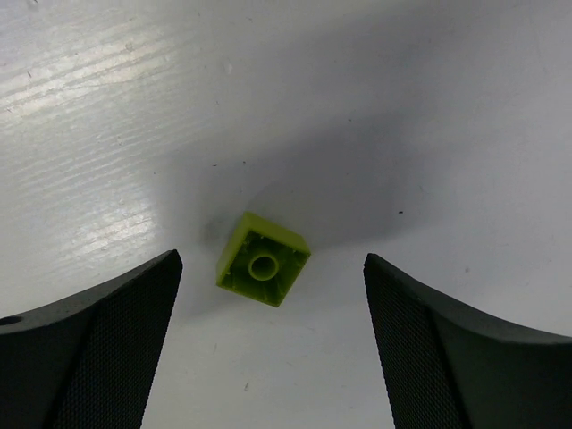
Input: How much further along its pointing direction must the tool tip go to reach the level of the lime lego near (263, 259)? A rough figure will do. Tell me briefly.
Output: Approximately 5 millimeters.
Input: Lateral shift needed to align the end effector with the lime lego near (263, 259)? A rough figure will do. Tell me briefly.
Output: 4 millimeters left, more or less.
